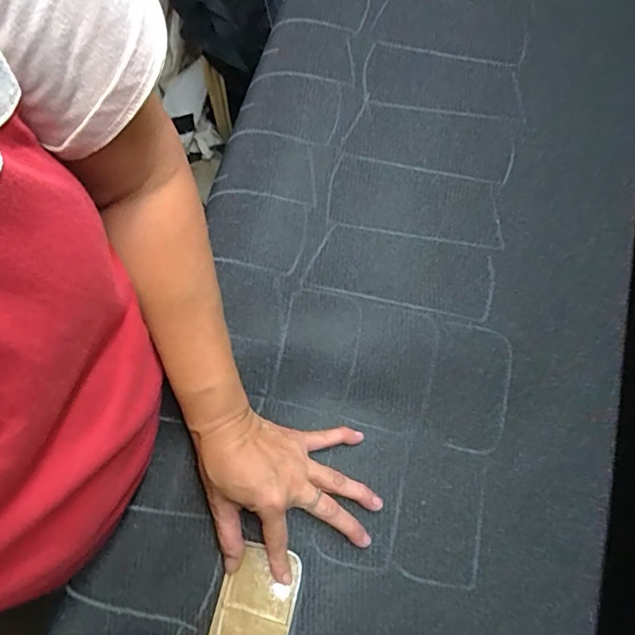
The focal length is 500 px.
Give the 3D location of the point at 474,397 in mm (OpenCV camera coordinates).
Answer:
(134, 69, 431)

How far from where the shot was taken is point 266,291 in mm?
444

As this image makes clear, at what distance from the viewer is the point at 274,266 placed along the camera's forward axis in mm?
457

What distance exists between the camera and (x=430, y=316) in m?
0.449

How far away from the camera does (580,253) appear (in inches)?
19.39

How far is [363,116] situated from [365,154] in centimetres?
4.7

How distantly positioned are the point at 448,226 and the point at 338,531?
29.5 centimetres

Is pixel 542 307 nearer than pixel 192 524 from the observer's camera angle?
No

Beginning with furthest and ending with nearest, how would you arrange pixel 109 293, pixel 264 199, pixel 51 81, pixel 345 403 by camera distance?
pixel 264 199 → pixel 345 403 → pixel 109 293 → pixel 51 81

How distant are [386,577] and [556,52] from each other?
0.560 meters

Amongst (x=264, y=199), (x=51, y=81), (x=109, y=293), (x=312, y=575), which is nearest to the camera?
(x=51, y=81)

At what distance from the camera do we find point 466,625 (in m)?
0.376

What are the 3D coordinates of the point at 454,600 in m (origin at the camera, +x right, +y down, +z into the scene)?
(0.106, 0.219, 0.381)

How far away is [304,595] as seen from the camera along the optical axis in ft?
1.241

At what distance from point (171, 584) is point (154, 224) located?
10.72 inches

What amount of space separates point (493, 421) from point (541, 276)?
148 mm

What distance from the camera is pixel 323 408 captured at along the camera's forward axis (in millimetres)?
426

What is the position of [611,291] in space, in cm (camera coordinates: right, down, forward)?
(27.1, -2.3, 47.5)

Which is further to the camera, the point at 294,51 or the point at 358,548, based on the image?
the point at 294,51

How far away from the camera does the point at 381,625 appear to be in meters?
0.375

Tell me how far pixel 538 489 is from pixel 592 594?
0.083 m

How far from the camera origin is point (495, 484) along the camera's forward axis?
1.354 feet

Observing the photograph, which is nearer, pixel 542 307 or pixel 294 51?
pixel 542 307
